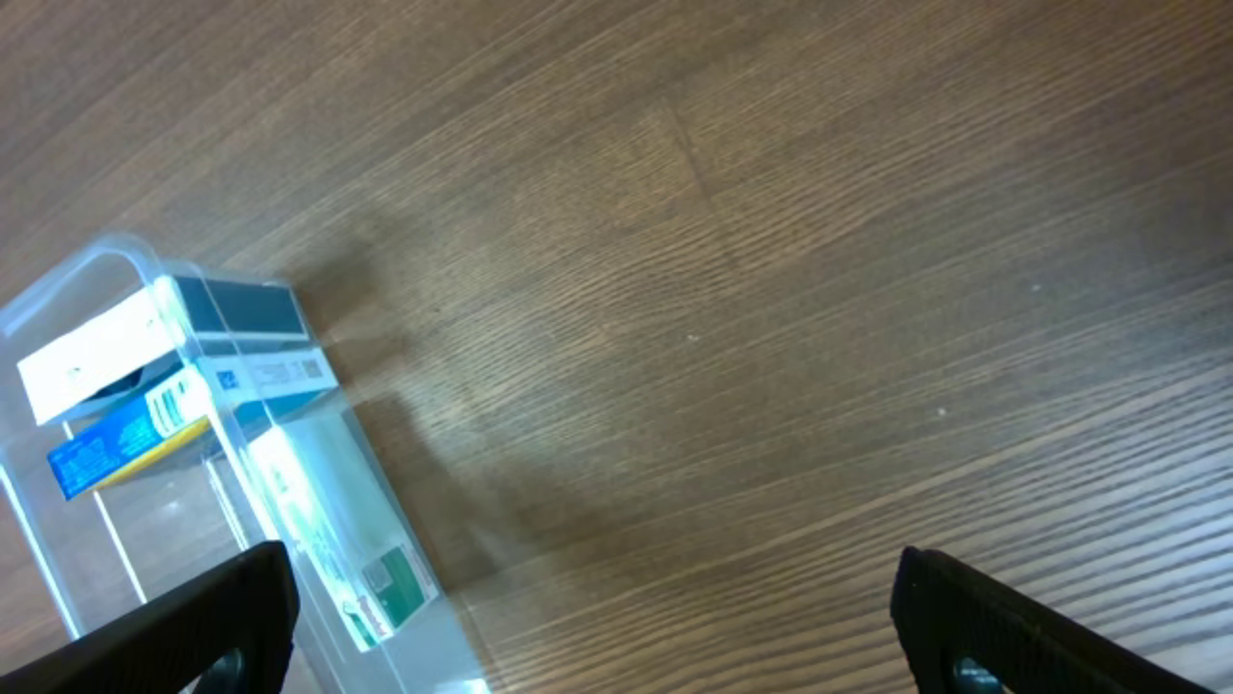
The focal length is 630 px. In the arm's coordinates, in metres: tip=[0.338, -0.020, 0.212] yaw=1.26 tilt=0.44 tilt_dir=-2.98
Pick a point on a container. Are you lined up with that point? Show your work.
Container: at (276, 479)
Where the gripper would land: (707, 396)
Error right in the picture ≈ -0.203 m
Error up in the picture ≈ -0.039 m
Picture right, in the arm's axes = (cos(yaw), sin(yaw)) = (cos(1.26), sin(1.26)) = (0.306, 0.952)
Picture up, in the arm's axes = (-sin(yaw), cos(yaw)) = (-0.952, 0.306)
Move = error right * picture right + error up * picture up = -0.203 * (0.306, 0.952) + (-0.039) * (-0.952, 0.306) = (-0.025, -0.205) m
Target = tip + move = (0.338, -0.020) + (-0.025, -0.205) = (0.313, -0.225) m
Length of the move = sqrt((-0.025)^2 + (-0.205)^2) = 0.207 m
Lined up (within 0.02 m)? 0.207 >= 0.02, so no
